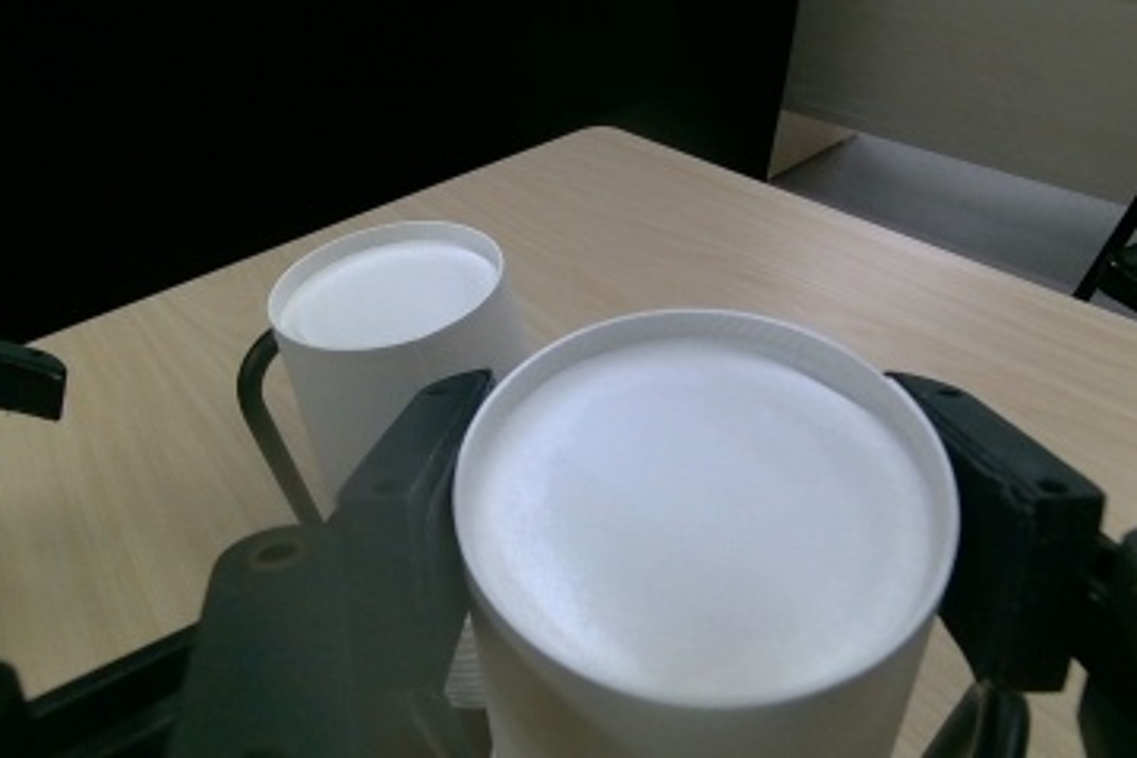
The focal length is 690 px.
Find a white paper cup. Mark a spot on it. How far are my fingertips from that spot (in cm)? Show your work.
Where the fingertips would meet: at (678, 418), depth ≈ 11.2 cm
White paper cup: at (705, 513), depth ≈ 7.8 cm
Ahead = object depth - fingertip depth = 7.8 - 11.2 = -3.4 cm
Right of the fingertips ≈ 0.0 cm
Down from the fingertips ≈ 0.9 cm
Total distance = √(ahead² + right² + down²) = √((-3.4)² + 0.0² + 0.9²) = 3.5 cm
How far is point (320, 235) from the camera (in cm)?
49.5
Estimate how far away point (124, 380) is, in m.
0.38
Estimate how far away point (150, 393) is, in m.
0.37
